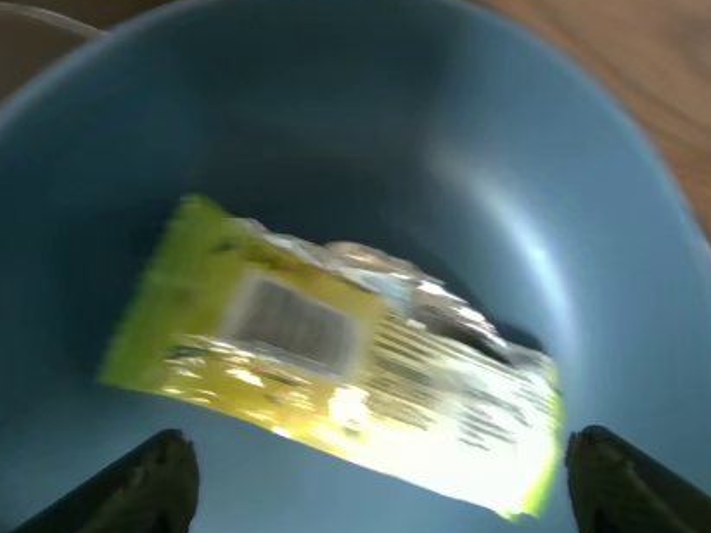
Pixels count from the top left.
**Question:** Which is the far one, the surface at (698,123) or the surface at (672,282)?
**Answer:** surface at (698,123)

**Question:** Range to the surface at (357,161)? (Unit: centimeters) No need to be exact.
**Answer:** 16

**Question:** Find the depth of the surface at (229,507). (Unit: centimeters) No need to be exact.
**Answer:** 15

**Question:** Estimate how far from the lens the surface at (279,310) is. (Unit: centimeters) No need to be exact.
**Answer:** 12

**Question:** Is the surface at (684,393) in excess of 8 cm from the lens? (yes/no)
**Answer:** Yes.

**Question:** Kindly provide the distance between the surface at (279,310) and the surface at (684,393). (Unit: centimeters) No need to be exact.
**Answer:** 12

